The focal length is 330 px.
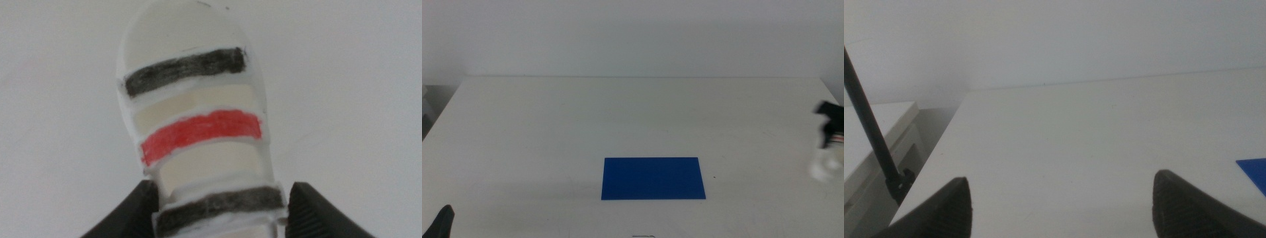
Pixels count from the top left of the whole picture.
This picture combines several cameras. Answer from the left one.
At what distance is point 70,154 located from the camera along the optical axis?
0.203 meters

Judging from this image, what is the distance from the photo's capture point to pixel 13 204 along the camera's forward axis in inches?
8.22

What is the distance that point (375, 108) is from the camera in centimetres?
19.0

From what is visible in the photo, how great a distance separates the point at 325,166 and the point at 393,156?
37mm

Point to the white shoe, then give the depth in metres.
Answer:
[195,125], 0.098 metres

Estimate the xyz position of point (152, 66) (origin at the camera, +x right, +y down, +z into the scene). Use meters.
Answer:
(-0.018, -0.016, 0.102)

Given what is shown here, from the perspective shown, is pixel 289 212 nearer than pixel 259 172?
Yes

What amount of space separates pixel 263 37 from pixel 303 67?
2.8 centimetres

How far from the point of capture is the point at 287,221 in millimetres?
115

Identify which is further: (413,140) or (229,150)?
(413,140)

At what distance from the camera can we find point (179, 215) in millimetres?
90

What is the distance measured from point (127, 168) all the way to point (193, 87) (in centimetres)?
11.8

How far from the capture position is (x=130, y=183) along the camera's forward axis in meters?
0.203

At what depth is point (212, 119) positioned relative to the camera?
0.099 m

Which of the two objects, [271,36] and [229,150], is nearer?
[229,150]

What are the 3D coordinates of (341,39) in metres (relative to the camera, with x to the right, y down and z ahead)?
(0.072, -0.043, 0.188)

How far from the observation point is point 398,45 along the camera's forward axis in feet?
0.612

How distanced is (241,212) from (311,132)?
0.116 m
